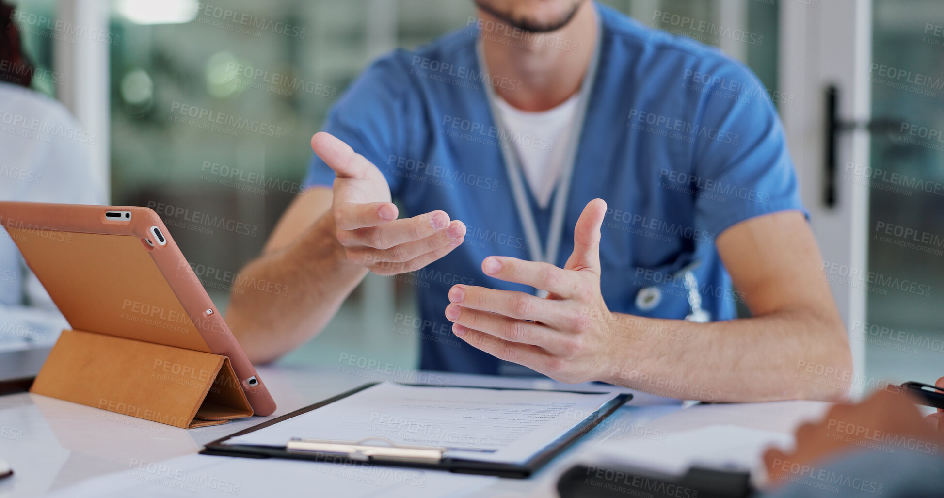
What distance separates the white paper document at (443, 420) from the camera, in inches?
The depth is 27.3in.
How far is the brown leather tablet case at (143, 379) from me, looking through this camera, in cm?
Maybe 74.1cm.
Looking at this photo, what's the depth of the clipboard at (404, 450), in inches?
It's 23.8in away.
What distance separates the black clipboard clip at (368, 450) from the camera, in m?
The depth is 0.609m.
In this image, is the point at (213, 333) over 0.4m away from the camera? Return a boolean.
True
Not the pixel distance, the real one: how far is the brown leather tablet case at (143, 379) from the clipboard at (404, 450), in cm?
Somewhere around 27.2cm.
